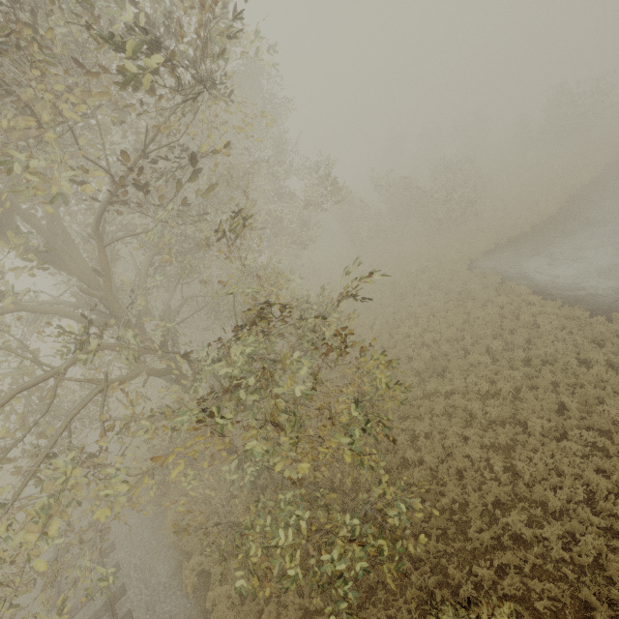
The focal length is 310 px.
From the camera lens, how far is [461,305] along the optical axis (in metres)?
17.6

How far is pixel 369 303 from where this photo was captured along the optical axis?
20906 millimetres

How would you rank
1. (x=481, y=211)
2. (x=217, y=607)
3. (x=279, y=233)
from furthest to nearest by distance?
(x=481, y=211) → (x=279, y=233) → (x=217, y=607)

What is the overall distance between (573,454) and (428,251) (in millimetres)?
16700

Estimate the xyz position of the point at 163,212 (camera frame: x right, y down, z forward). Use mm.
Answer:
(-2627, -1754, 5586)

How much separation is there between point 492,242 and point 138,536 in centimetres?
2597

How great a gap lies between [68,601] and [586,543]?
1659 cm

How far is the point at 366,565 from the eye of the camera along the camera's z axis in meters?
6.02

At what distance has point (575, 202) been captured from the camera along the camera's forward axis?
2239 cm

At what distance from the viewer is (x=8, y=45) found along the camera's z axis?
3.41 metres

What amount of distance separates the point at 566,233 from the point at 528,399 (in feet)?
46.7

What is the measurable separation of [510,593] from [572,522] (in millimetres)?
2412

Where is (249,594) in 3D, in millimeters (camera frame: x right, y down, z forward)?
(-1915, 9023, 9805)

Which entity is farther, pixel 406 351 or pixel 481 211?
pixel 481 211

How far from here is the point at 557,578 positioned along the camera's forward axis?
25.1ft

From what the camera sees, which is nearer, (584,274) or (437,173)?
(584,274)

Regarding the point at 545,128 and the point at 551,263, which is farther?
the point at 545,128

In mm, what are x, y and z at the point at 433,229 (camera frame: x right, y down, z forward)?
(10641, -6832, 26500)

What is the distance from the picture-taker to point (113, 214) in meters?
9.41

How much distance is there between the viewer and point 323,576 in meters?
7.91

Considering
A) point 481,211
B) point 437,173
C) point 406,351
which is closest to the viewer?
point 406,351
